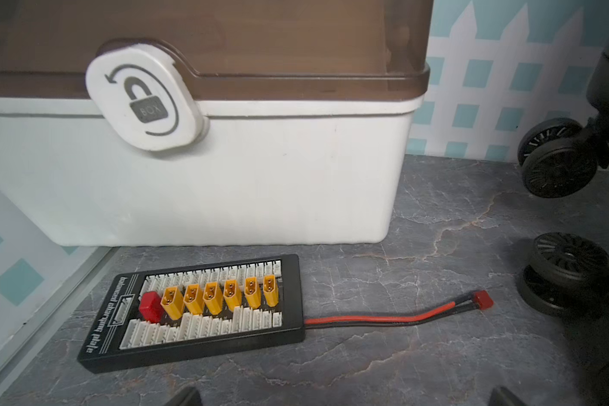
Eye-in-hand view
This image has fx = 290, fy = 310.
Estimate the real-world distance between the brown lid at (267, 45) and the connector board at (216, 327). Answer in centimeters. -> Roughly 16.4 centimeters
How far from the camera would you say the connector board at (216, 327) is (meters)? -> Roughly 0.195 meters
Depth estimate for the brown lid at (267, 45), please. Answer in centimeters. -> Roughly 15.5 centimeters
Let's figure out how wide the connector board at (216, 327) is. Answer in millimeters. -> Roughly 69 millimeters
